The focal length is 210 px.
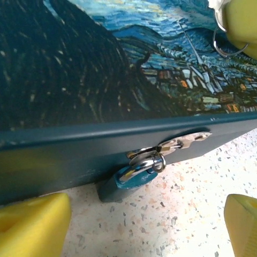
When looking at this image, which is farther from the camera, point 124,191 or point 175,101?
point 124,191

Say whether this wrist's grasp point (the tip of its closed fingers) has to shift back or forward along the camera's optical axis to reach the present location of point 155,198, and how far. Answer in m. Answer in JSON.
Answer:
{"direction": "forward", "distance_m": 0.035}

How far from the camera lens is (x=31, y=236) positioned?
0.221 feet

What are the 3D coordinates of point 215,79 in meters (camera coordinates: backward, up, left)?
(-0.078, 0.019, -0.034)

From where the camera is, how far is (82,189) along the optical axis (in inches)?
4.44

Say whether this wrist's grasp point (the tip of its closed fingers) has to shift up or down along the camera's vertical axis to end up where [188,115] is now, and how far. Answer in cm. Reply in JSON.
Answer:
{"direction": "up", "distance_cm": 3.8}

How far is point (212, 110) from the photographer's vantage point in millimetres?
69

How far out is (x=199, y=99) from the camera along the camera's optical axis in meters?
0.068

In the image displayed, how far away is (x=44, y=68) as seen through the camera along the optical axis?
49 mm

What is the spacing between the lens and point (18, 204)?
0.081 metres

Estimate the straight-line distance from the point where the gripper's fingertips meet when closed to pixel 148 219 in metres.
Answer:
0.034

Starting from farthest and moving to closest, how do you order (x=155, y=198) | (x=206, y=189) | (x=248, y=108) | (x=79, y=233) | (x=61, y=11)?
(x=206, y=189)
(x=155, y=198)
(x=79, y=233)
(x=248, y=108)
(x=61, y=11)

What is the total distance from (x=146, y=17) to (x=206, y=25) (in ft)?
0.121

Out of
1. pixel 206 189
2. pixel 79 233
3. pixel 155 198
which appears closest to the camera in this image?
pixel 79 233

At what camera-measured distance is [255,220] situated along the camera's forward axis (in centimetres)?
6.6

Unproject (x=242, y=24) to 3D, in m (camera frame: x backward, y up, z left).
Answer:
(-0.079, 0.041, -0.045)

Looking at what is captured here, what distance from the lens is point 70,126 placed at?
0.045 m

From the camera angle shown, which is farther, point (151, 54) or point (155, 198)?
point (155, 198)

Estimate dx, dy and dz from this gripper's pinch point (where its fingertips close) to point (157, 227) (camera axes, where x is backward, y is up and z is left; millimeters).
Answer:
(-27, -23, -8)

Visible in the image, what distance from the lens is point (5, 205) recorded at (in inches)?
3.82

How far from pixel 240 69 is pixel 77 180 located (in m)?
0.091

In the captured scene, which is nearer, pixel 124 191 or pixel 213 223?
pixel 124 191

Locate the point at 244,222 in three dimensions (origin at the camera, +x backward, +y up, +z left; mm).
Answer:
(-73, -35, -43)

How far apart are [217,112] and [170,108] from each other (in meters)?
0.021

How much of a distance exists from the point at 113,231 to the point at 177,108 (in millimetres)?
80

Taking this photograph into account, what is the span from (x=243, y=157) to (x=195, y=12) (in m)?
0.142

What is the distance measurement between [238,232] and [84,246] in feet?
0.230
